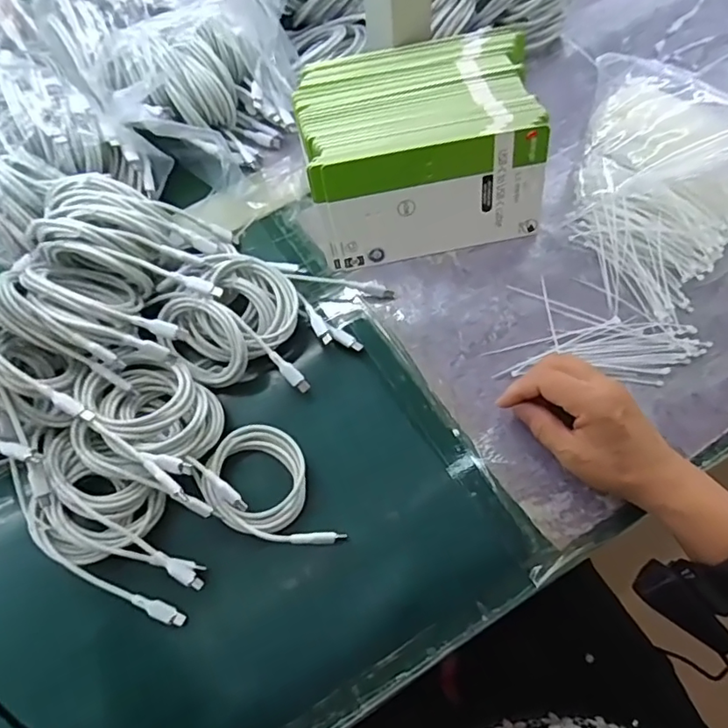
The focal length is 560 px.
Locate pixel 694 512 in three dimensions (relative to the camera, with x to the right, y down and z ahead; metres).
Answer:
(0.223, 0.101, 0.360)

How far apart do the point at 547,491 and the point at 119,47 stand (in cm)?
52.4

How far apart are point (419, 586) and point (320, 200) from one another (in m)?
0.310

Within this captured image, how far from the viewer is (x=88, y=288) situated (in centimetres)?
47.8

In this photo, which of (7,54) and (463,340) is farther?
(7,54)

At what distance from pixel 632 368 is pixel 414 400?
179 millimetres

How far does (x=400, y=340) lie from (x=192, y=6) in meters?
0.355

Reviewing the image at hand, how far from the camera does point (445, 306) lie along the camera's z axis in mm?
485

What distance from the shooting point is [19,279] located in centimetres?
43.3

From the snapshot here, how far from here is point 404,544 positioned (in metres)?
0.413

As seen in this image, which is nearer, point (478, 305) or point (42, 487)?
point (42, 487)

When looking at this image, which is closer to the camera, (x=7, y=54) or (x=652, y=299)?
(x=652, y=299)

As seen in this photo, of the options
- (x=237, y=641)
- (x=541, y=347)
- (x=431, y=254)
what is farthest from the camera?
(x=431, y=254)

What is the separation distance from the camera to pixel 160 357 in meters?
0.438

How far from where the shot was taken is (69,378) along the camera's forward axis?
17.32 inches

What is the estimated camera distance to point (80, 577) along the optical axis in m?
0.412

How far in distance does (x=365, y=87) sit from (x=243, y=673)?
46.3 centimetres

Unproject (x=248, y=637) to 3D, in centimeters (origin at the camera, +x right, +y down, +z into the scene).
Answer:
(-8.4, 20.1, 40.4)

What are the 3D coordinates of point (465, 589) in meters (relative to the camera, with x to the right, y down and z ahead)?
(0.075, 0.165, 0.397)

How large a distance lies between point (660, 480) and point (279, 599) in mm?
285

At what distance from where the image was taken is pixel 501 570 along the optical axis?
401mm

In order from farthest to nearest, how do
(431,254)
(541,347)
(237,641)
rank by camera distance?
(431,254), (541,347), (237,641)

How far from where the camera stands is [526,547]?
404mm
